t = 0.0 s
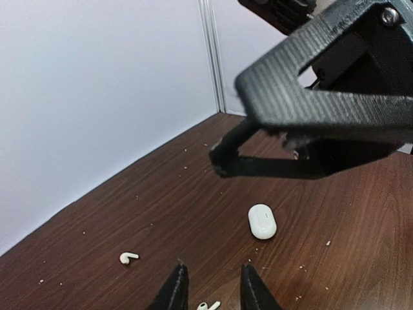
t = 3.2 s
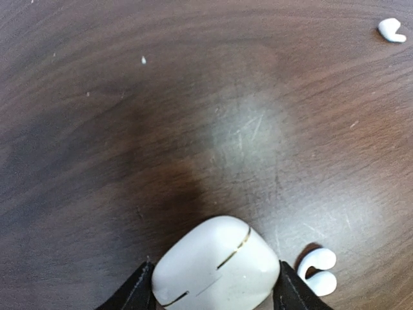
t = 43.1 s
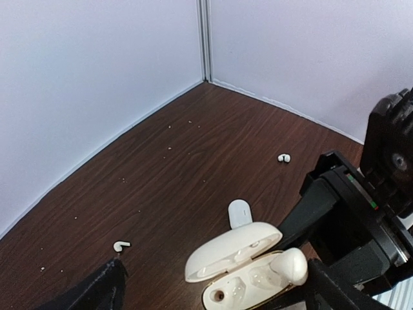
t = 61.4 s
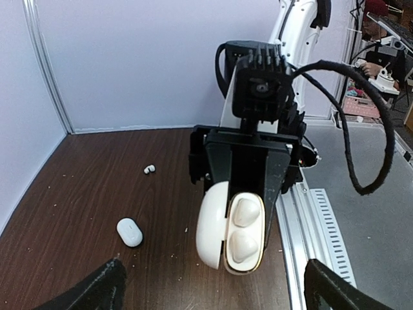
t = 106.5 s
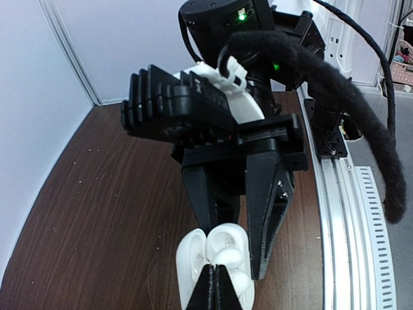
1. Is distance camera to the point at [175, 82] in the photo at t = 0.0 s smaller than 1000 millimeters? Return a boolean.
true
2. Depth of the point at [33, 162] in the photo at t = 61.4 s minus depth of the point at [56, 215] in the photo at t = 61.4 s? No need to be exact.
124 millimeters
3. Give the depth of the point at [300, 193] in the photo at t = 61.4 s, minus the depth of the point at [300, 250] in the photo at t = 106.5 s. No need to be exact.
154 millimeters
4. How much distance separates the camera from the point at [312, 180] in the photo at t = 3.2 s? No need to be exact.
110 millimeters
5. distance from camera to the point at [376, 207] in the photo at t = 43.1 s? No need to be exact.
100 millimeters
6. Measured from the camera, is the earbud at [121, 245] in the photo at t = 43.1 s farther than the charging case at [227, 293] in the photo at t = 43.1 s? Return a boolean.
true
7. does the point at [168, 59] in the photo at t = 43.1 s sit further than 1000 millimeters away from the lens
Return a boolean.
false
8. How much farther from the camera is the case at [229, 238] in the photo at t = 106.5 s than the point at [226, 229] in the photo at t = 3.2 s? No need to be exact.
41 millimeters
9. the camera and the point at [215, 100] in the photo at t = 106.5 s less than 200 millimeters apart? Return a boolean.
true
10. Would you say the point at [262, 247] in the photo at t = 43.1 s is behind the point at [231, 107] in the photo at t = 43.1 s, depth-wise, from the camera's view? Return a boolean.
false
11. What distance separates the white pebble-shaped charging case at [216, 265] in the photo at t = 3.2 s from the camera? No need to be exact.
75 millimeters
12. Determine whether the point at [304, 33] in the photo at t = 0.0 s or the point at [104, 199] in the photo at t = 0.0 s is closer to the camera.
the point at [304, 33] in the photo at t = 0.0 s
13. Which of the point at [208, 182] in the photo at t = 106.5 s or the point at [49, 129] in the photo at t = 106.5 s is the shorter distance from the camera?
the point at [208, 182] in the photo at t = 106.5 s
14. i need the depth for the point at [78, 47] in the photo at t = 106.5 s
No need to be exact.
590 millimeters
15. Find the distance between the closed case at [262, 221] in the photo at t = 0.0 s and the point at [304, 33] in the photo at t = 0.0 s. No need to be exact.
307 millimeters
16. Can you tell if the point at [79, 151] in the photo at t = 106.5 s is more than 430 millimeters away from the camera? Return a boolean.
true
